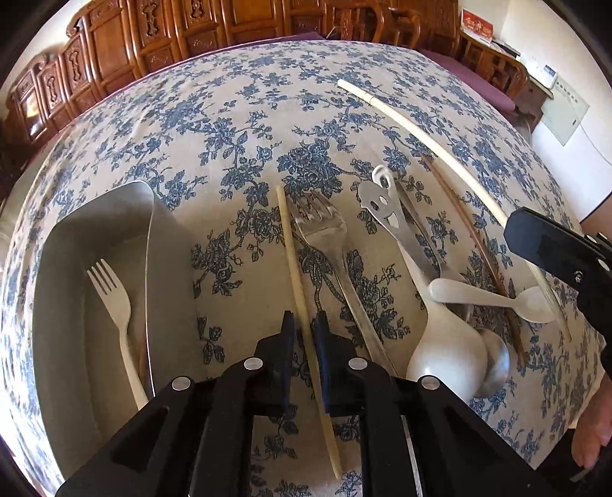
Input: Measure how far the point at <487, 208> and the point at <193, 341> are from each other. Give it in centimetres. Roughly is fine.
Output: 25 cm.
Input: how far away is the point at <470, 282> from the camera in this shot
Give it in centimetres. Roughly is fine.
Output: 14 cm.
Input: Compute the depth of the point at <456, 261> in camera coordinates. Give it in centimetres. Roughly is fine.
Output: 15 cm.
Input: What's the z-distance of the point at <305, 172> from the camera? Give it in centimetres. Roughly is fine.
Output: 17 cm.
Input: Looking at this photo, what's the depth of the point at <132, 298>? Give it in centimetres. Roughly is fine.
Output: 13 cm.
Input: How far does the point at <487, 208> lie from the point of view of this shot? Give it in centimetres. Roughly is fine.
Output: 17 cm.
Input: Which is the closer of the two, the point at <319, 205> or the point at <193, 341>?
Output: The point at <193, 341>.
